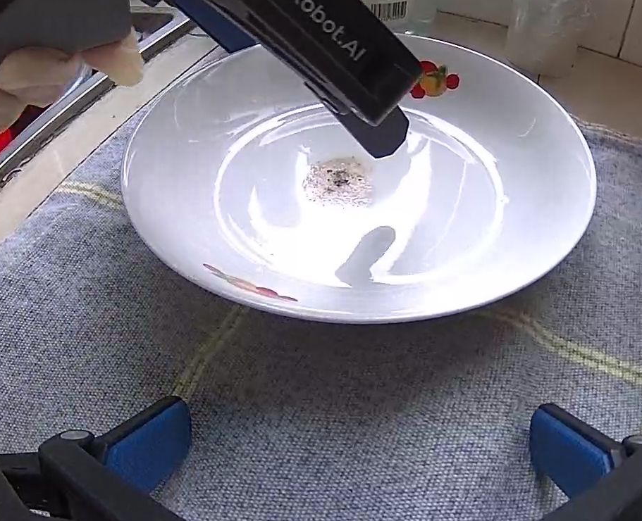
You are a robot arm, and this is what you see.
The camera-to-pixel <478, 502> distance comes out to 131 mm.
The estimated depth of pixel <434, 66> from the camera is 249 mm.
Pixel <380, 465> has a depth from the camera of 140 mm.
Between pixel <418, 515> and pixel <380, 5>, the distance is 266 mm.
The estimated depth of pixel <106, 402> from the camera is 157 mm.
